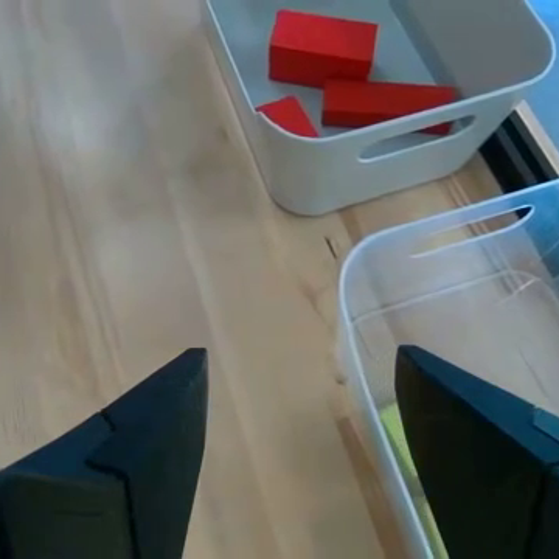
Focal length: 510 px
- For a robot that picked up the red block at x=323, y=45, which way would it carry it to reach the white bin at x=472, y=45, left or right in the frame?
A: right B: left
- A: right
- So if the arm pushes the gripper 90 millimetres forward, do the fingertips end up past the red block at x=323, y=45 or not?
A: No B: Yes
- A: No
- Which vertical image direction gets the gripper out of the way of the white bin at x=472, y=45?
A: down B: up
- A: down
